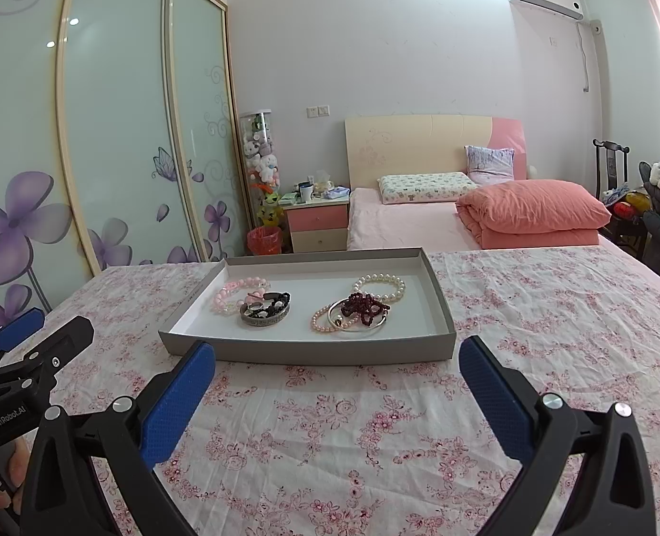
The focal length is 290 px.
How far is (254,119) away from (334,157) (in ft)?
2.296

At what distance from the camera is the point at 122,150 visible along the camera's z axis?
1.016m

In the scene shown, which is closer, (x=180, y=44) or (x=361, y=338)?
(x=361, y=338)

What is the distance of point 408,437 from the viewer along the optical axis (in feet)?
0.652

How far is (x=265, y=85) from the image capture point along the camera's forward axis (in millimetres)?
1984

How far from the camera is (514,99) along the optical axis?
1786 millimetres

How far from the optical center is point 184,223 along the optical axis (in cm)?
154.6

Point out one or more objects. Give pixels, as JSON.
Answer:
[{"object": "pinkish pearl bracelet", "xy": [325, 321]}, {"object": "white pearl bracelet", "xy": [381, 286]}, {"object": "dark red bead strand", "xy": [362, 307]}]

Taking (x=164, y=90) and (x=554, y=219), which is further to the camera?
(x=164, y=90)

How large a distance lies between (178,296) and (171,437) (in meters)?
0.429

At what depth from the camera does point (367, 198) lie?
1962mm

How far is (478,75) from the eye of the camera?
5.752ft

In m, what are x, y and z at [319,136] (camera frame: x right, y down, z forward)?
(-0.090, -1.032, 2.144)

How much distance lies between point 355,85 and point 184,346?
2235 mm

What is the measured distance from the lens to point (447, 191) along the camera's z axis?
172.4 cm

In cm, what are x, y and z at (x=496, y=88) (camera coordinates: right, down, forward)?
(135.3, -145.0, 177.5)

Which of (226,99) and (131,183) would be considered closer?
(131,183)

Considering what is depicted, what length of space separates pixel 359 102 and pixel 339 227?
3.270 feet
